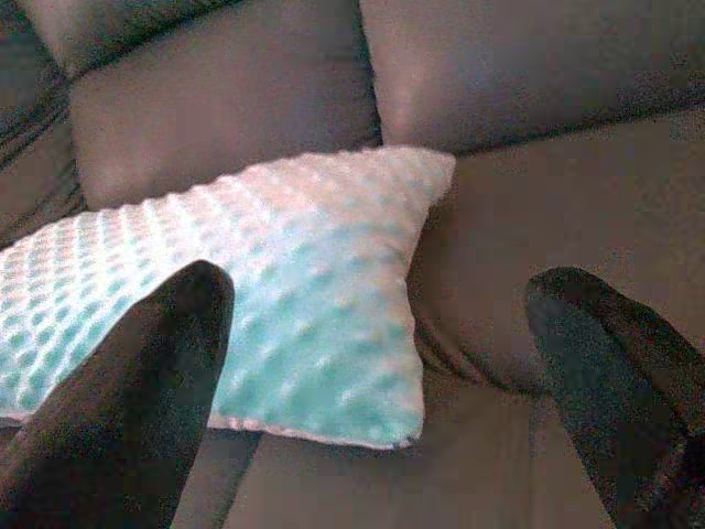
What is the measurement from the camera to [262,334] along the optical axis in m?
0.204

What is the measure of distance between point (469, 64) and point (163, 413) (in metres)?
0.480

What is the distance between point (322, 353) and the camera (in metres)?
0.197

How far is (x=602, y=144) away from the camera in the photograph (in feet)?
1.353

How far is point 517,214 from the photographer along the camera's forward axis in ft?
1.172

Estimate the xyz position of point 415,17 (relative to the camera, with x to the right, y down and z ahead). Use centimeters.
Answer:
(6.9, -26.7, 48.1)

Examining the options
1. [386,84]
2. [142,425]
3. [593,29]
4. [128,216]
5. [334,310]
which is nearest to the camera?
[142,425]

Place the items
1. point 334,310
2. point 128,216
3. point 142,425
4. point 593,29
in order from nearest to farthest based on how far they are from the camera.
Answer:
point 142,425 < point 334,310 < point 128,216 < point 593,29

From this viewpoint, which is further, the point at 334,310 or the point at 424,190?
the point at 424,190

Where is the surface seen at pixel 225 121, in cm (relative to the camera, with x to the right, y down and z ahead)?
(-16.7, -18.5, 58.5)

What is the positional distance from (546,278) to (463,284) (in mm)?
213

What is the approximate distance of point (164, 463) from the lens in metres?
0.068

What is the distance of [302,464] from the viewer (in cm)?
21.3

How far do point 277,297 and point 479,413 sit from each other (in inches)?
4.71

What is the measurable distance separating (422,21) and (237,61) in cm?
24.1

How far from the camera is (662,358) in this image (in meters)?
0.065

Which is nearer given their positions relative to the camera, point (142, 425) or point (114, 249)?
point (142, 425)

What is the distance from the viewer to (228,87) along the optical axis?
577 millimetres

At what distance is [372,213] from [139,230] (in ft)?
0.515

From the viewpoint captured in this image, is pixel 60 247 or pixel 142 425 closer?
pixel 142 425

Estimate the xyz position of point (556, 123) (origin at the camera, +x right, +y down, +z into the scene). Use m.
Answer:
(0.209, -0.142, 0.453)

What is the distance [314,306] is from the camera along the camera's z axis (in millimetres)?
205

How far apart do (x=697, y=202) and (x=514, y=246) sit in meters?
0.125
